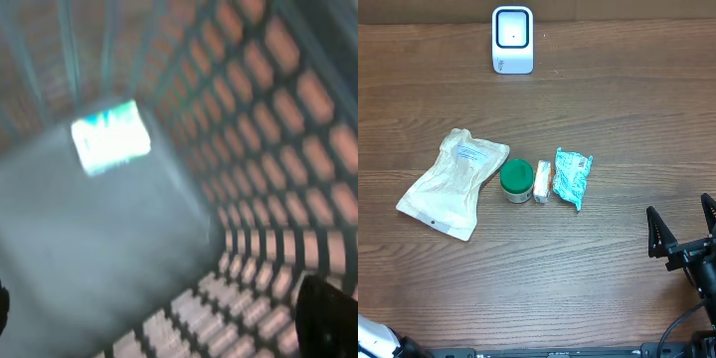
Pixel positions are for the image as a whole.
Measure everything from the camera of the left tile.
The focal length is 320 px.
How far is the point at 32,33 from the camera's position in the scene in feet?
0.62

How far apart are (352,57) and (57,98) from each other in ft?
0.74

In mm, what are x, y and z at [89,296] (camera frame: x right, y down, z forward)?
(-98, 128, 339)

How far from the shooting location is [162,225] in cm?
36.9

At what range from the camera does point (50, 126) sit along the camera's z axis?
1.067 feet

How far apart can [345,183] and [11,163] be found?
306 mm

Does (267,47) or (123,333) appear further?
(123,333)

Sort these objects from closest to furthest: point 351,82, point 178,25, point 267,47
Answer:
point 351,82, point 267,47, point 178,25

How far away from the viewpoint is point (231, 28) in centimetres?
20.8

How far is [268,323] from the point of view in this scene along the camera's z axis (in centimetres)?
24.2

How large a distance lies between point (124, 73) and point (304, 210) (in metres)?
0.20

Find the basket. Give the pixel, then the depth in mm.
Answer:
(295,150), 223 mm

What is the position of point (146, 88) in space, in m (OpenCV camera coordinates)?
(-0.035, -0.096, 0.338)

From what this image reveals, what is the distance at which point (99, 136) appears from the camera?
343mm

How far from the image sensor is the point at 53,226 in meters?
0.34

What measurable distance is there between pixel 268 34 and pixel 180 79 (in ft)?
0.35

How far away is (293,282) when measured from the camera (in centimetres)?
26.3

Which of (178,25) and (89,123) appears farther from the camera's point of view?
(89,123)
